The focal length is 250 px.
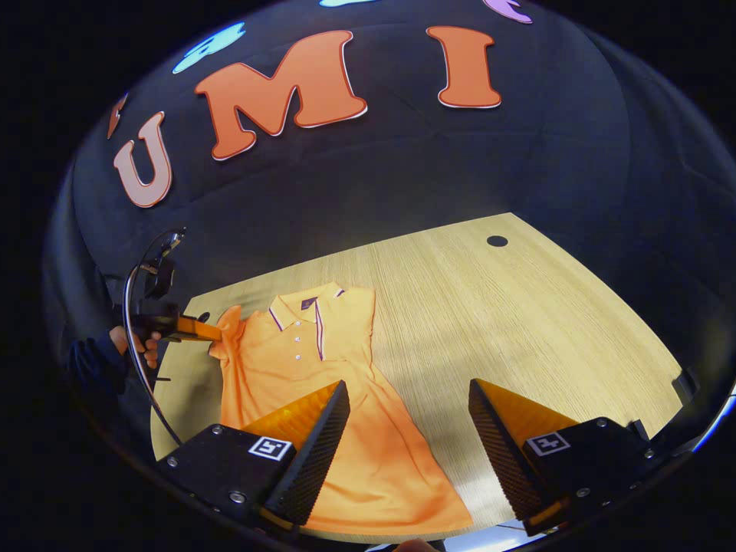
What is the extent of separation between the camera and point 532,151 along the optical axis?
0.457 meters

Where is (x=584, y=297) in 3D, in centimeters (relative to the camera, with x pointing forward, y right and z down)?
(31.4, 38.6, 4.1)

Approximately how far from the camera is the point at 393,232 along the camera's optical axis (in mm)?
648

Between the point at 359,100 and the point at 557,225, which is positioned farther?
the point at 557,225

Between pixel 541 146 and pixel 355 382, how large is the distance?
742 millimetres

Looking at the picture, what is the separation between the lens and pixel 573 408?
7.11 inches

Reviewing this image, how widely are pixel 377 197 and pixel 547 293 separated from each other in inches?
17.46

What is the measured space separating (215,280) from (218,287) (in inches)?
1.24

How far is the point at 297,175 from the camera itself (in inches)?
19.53

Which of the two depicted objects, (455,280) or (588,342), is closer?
(588,342)

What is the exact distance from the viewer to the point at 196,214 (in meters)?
0.513

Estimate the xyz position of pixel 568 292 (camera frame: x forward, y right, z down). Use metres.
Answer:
(0.339, 0.362, 0.032)

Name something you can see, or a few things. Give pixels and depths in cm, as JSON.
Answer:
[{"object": "shirt", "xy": [372, 422], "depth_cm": 26.4}, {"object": "tabletop", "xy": [523, 322], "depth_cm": 32.6}]

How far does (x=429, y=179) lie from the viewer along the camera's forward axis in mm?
536

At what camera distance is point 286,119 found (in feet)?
1.279

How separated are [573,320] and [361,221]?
530mm

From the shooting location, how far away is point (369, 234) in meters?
0.647

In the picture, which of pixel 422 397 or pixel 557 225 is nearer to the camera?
pixel 422 397
